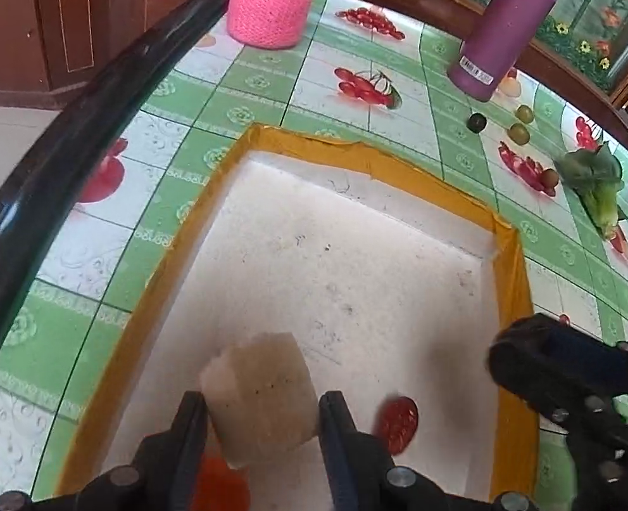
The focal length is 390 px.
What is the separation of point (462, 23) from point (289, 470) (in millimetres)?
1254

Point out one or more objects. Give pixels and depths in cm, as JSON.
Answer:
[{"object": "pale beige fruit chunk", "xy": [257, 373], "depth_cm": 10.5}, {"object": "orange fruit", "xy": [218, 496], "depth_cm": 11.8}, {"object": "small red fruit", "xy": [398, 423], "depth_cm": 16.9}]

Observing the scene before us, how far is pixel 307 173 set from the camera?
242mm

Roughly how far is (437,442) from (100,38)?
4.880ft

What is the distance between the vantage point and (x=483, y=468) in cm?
17.3

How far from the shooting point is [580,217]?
0.379m

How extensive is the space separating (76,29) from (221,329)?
136.9 centimetres

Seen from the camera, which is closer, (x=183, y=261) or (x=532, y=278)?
(x=183, y=261)

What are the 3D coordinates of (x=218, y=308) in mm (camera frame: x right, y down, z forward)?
(-47, 26, 185)

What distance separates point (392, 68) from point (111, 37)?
1.210m

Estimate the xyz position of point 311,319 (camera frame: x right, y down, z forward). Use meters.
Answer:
(-0.001, 0.033, 0.199)

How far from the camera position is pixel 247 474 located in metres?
0.148

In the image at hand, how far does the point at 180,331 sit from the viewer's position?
0.172m

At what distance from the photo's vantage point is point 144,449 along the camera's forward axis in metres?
0.081

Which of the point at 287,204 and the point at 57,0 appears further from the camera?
the point at 57,0

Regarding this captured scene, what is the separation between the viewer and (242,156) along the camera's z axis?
0.211m

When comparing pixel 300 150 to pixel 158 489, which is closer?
pixel 158 489

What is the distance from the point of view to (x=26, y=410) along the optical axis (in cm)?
12.9
